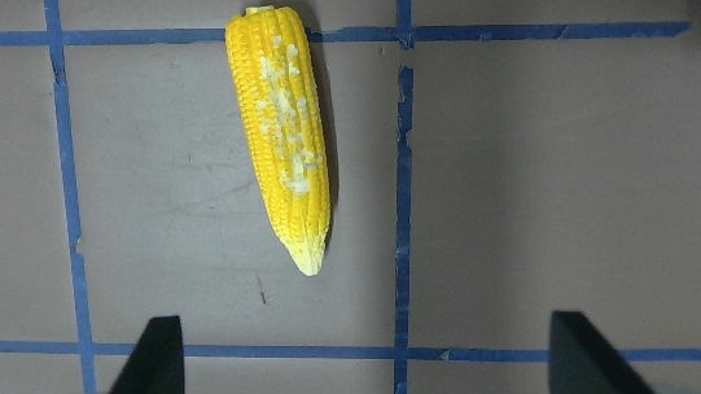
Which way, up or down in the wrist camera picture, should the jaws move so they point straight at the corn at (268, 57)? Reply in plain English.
Nudge it up.
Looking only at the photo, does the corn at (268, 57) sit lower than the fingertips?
No.
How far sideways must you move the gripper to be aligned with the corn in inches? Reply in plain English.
I'd say 1.6 inches to the left.
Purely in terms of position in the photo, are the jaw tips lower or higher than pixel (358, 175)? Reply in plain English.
In the photo, the jaw tips appear lower than pixel (358, 175).
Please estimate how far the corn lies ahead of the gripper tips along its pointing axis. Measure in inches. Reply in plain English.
8.2 inches more.
